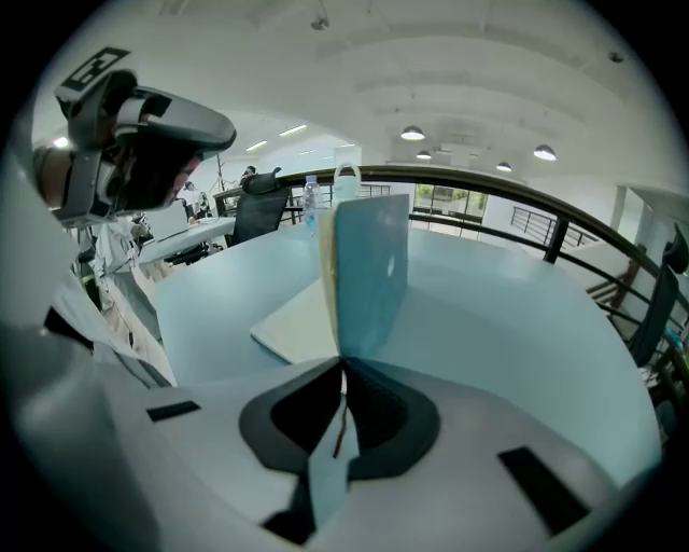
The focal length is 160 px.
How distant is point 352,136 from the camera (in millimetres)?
3580

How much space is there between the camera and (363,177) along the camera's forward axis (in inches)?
29.75

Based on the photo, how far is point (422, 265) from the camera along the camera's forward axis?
1.164 feet

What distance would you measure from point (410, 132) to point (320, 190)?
3929mm

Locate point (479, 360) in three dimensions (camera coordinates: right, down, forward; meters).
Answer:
(0.158, 0.102, 0.147)

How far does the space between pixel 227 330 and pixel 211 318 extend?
4.9cm

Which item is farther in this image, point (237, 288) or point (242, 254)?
point (242, 254)

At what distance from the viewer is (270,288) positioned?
0.277m

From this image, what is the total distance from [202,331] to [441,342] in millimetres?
325

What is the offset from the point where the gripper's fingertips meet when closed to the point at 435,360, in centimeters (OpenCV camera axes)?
(10.7, 4.3, 4.9)

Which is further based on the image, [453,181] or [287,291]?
[453,181]

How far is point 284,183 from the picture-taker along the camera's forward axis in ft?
3.100

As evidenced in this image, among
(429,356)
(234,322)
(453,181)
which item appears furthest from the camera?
(453,181)

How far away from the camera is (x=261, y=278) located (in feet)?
1.003

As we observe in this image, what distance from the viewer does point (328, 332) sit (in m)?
0.191

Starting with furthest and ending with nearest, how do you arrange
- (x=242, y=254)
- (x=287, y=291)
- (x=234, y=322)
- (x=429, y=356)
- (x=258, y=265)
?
(x=242, y=254) > (x=258, y=265) > (x=287, y=291) > (x=234, y=322) > (x=429, y=356)

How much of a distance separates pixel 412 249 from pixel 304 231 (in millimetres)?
400

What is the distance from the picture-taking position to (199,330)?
0.596ft

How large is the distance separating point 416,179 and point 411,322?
71.5 centimetres

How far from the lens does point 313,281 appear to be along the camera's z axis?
298 mm

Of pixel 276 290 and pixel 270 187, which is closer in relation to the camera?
pixel 276 290

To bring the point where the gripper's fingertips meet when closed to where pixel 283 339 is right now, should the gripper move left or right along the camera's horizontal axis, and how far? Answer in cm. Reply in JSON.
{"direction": "left", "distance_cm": 6.8}

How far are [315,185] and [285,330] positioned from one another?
1.432ft

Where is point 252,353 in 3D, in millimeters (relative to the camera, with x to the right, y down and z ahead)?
(-110, 92, 164)

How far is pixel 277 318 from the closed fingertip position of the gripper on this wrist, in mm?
137

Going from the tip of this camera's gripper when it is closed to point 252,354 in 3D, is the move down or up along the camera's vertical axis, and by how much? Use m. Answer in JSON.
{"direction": "down", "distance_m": 0.040}

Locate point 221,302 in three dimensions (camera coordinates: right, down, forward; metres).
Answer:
(-0.217, 0.048, 0.239)
